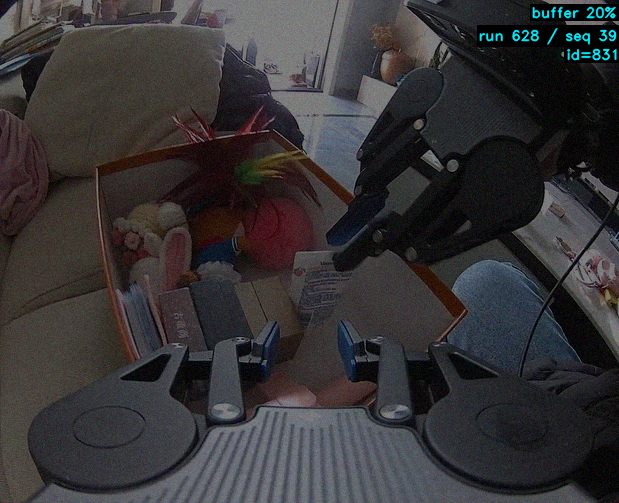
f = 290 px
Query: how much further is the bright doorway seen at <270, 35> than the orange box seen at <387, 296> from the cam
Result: 195.3 cm
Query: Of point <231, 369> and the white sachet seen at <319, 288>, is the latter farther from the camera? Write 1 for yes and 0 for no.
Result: 1
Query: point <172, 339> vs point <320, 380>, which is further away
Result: point <320, 380>
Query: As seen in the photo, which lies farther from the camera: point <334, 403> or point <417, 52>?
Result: point <417, 52>
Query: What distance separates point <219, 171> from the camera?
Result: 29.3 cm
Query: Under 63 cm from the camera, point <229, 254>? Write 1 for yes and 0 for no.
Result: 1
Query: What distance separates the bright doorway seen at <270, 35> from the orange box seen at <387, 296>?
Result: 303.5 cm
